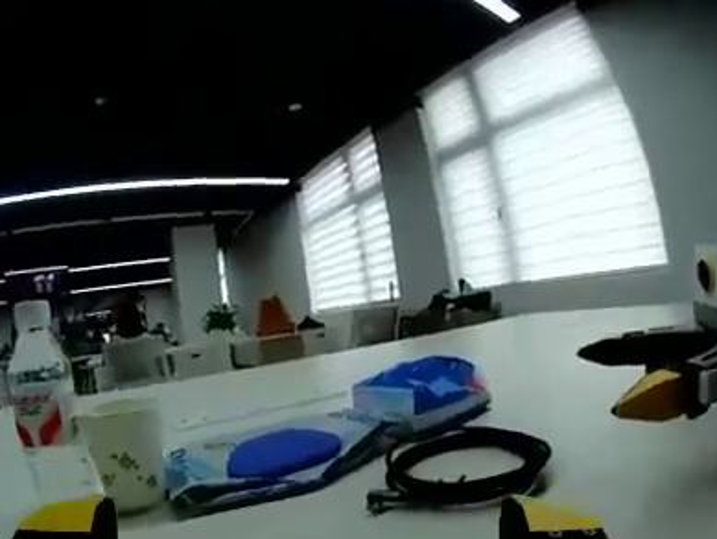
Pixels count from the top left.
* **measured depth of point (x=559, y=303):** 2.40 metres.
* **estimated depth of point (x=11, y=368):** 0.21 metres.
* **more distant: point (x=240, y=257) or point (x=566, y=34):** Point (x=240, y=257).
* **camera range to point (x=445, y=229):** 3.38 metres.
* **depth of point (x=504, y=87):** 2.66 metres.
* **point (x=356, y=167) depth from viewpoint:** 4.53 metres.
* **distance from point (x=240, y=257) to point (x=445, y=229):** 3.86 metres.
